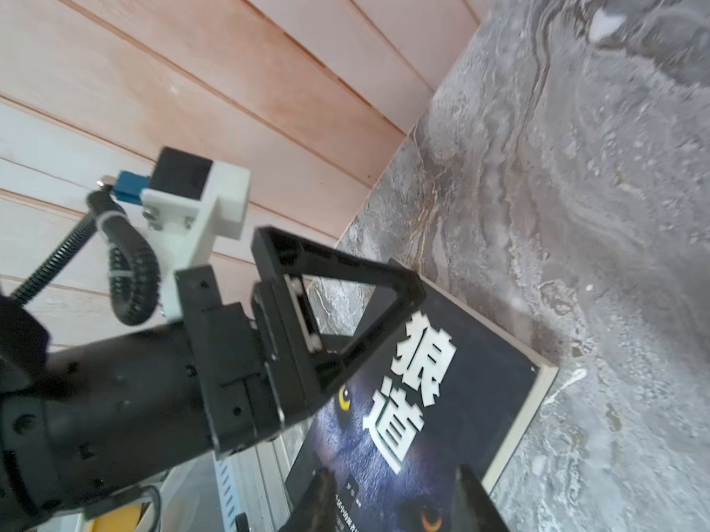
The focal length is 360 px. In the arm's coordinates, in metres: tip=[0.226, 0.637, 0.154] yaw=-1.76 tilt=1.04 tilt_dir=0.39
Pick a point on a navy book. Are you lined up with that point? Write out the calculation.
Navy book: pixel (437, 406)
Where the gripper would land if it went straight down: (573, 458)
Error right in the image ~ -0.073 m
Error up in the image ~ 0.024 m
Image right, in the arm's axes = (cos(yaw), sin(yaw)) = (cos(-1.76), sin(-1.76)) = (-0.188, -0.982)
Image up, in the arm's axes = (-sin(yaw), cos(yaw)) = (0.982, -0.188)
Move = error right * image right + error up * image up = -0.073 * (-0.188, -0.982) + 0.024 * (0.982, -0.188) = (0.037, 0.067) m
Goal = tip + move = (0.226, 0.637) + (0.037, 0.067) = (0.263, 0.704) m
Length of the move = sqrt(0.037**2 + 0.067**2) = 0.077 m
Lined up (within 0.02 m)? 0.077 >= 0.02, so no
